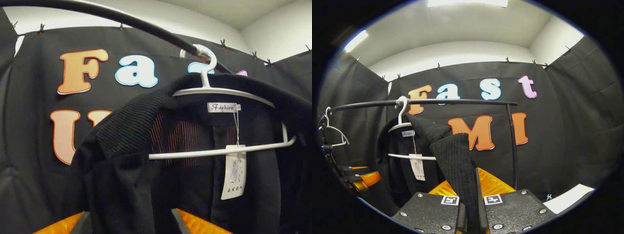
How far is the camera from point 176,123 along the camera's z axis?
9.58 inches

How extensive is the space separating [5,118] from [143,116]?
87.6 cm

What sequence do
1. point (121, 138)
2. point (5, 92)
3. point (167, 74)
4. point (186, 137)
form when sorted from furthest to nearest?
point (167, 74) > point (5, 92) > point (186, 137) > point (121, 138)

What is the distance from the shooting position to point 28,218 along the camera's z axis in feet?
1.676

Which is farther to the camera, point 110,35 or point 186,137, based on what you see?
point 110,35

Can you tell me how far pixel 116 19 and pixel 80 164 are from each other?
23.1 centimetres

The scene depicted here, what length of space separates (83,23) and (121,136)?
1411 mm

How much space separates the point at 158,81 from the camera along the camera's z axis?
100.7 centimetres

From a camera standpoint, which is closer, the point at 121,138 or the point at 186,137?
the point at 121,138

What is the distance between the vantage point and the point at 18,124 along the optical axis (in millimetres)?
663

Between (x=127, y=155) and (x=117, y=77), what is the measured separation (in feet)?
2.712

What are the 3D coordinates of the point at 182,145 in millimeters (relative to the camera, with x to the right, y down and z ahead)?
(39, 45, 236)

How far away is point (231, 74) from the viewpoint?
0.832 feet

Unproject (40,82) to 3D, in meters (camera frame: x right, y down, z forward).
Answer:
(-0.650, -0.252, 0.788)

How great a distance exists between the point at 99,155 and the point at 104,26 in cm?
131.7

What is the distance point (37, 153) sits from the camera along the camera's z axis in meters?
0.698

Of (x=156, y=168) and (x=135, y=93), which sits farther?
(x=135, y=93)

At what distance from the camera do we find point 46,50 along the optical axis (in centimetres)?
88.4

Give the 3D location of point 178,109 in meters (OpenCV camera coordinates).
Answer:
(0.033, -0.012, 0.246)

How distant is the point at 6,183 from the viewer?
1.627ft

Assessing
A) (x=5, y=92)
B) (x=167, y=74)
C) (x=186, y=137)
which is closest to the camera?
(x=186, y=137)

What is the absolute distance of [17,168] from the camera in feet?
1.951

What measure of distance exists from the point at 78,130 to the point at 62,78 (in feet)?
1.221
